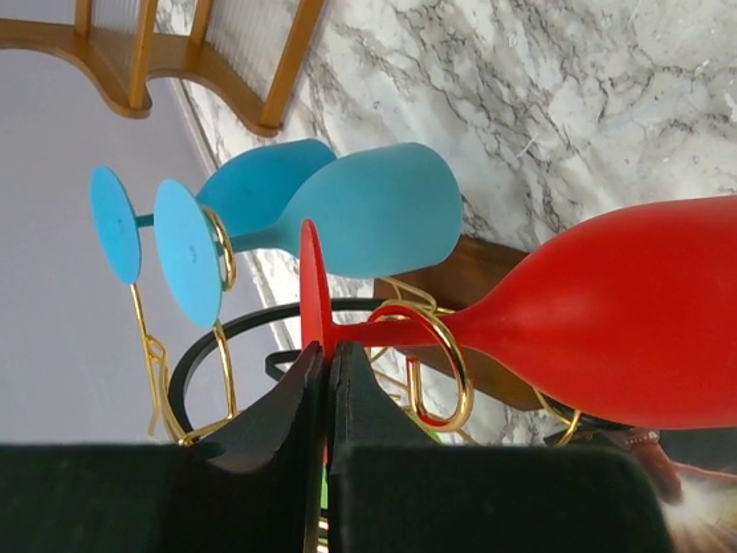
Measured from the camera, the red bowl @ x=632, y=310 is 153 mm away.
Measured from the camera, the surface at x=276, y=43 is 575 mm away.
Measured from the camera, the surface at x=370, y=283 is 561 mm away.
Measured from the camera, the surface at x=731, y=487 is 352 mm away.
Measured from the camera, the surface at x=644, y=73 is 341 mm away.
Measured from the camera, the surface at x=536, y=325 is 161 mm away.
